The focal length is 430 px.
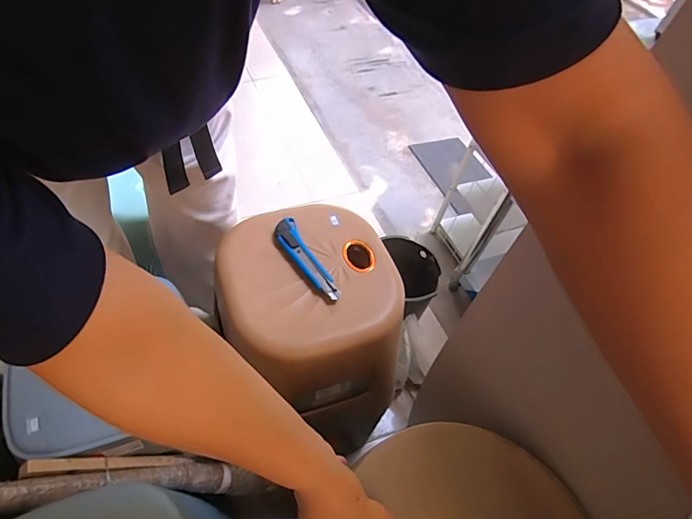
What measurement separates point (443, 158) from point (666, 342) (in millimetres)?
1701

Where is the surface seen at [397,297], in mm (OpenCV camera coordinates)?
(74, 56, 649)

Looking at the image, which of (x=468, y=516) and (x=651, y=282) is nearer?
(x=651, y=282)

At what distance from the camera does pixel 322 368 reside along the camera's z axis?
638 millimetres

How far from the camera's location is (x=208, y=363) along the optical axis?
286mm

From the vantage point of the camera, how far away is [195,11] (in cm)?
22.8

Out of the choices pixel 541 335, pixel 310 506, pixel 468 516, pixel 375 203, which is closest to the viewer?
pixel 310 506

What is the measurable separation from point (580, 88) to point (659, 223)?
74 mm

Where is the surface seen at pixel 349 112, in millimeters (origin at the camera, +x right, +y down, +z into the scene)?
(11, -653, 1928)

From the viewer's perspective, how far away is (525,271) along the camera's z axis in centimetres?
59.0

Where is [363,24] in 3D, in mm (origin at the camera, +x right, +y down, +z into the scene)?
(94, -1356, 2505)

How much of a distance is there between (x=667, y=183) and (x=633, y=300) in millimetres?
59

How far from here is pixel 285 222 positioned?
2.230 feet

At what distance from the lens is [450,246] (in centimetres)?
147.3

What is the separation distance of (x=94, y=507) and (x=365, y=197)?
4.132ft

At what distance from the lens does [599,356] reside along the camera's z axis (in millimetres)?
529

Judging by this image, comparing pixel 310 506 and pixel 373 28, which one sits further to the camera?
pixel 373 28

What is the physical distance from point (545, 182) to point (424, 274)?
0.871 meters

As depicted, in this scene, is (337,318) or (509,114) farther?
(337,318)

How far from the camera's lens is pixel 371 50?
2504 millimetres

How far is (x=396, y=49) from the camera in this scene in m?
2.288

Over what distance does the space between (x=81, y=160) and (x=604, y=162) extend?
293mm

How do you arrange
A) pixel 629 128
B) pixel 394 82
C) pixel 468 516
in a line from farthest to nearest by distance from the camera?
pixel 394 82, pixel 468 516, pixel 629 128
